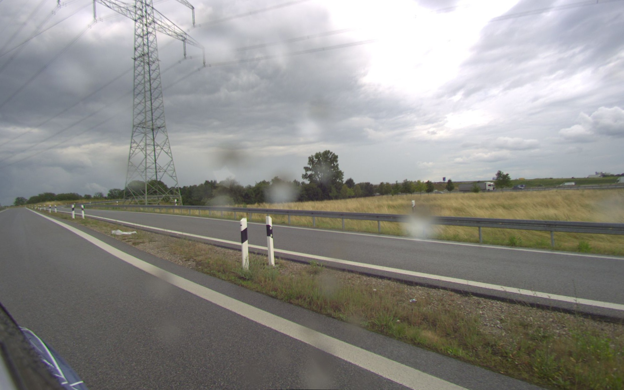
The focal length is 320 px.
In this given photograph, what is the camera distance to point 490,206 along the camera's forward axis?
28259 millimetres

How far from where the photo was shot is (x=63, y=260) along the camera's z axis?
319 inches

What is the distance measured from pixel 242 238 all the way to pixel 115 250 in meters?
3.92

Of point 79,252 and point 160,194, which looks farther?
point 160,194

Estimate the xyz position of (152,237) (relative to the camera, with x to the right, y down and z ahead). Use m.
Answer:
(-5.90, 1.60, 12.39)

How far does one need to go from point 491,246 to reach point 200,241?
29.3 feet

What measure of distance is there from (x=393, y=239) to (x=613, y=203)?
87.4ft

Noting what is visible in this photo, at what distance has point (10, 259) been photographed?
27.6 feet

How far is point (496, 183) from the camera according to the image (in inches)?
3117

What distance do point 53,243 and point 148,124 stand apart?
76828mm

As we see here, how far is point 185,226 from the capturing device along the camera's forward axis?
16.8 m

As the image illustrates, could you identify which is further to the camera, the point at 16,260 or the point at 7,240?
the point at 7,240

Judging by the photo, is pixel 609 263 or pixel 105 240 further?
pixel 105 240

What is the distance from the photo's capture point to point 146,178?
7664 centimetres

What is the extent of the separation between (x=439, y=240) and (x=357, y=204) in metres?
32.2

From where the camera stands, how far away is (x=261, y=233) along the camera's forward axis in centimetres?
1332

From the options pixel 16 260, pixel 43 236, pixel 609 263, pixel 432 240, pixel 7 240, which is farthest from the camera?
pixel 43 236

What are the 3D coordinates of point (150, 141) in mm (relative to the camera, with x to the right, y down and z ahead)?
(-38249, -12464, 79205)

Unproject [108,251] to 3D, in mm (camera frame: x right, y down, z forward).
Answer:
(-5590, 1586, 9129)

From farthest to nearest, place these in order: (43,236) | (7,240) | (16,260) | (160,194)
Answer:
(160,194) > (43,236) > (7,240) > (16,260)

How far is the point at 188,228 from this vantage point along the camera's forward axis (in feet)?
52.7

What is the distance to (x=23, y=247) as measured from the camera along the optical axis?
34.4ft

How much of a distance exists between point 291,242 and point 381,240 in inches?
122
